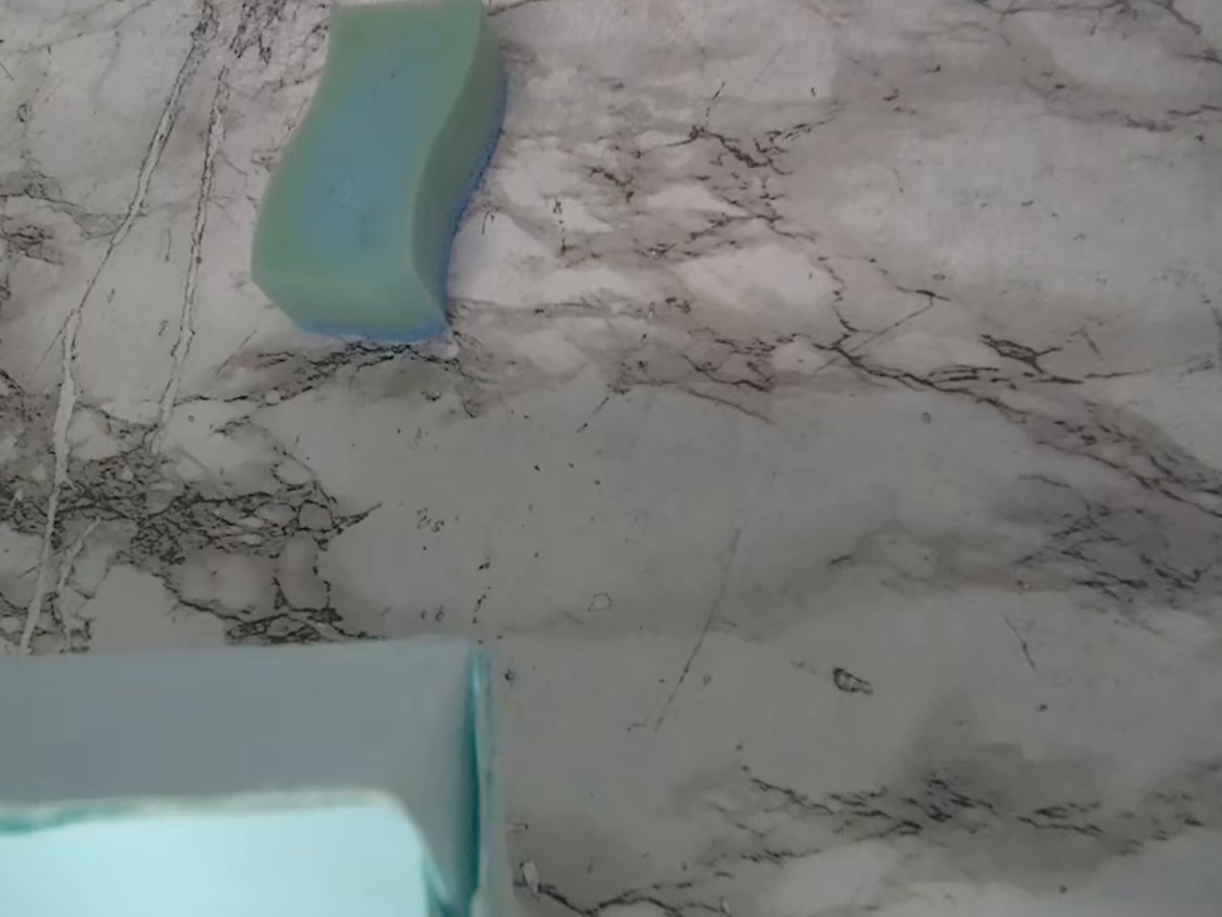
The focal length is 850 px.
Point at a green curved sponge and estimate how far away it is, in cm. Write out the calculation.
Location: (386, 157)
Endpoints: (333, 335), (425, 1)
Size in pixels = sqrt((425 - 333)^2 + (335 - 1)^2) = 346 px
Real size ≈ 11.1 cm
Depth = focal length * real size / size in pixels = 850 * 11.1 / 346 = 27.3 cm
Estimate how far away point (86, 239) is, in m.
0.355
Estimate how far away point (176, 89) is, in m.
0.370
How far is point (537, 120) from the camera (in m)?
0.297
